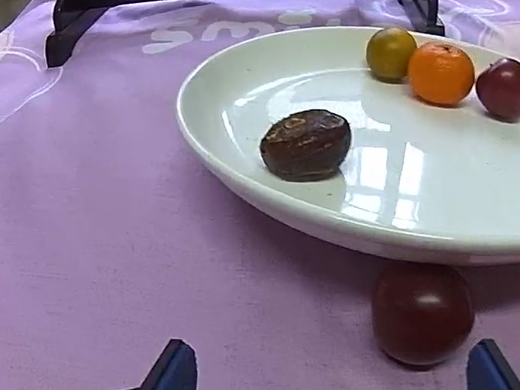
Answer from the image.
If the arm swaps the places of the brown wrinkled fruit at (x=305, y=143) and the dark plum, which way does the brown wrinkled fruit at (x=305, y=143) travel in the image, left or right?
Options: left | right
right
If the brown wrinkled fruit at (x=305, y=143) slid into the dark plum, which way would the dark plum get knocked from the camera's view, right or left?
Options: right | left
right
